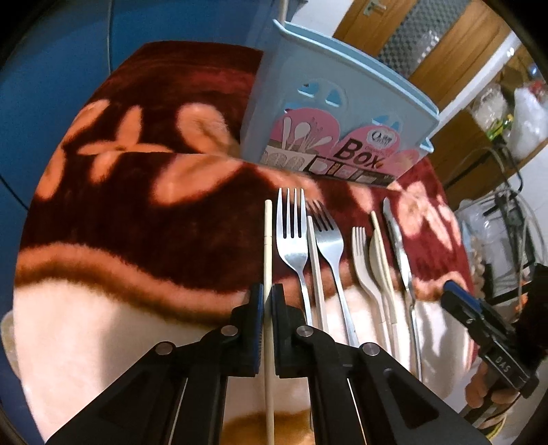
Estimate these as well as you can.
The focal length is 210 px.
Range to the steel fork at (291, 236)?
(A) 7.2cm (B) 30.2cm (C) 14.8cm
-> (C) 14.8cm
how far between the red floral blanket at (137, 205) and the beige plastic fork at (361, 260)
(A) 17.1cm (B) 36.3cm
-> (A) 17.1cm
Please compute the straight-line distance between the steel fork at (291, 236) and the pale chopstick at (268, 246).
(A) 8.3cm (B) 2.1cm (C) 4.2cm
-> (B) 2.1cm
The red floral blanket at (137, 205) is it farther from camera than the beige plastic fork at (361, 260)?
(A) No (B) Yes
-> (A) No
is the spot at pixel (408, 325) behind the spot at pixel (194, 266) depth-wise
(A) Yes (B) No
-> (A) Yes
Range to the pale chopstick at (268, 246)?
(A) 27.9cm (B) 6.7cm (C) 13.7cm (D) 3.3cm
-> (C) 13.7cm
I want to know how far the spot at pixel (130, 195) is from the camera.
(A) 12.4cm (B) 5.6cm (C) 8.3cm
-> (A) 12.4cm
